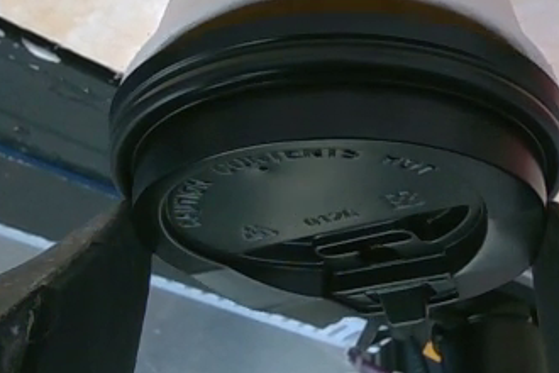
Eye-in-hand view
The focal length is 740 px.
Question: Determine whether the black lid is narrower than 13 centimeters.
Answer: yep

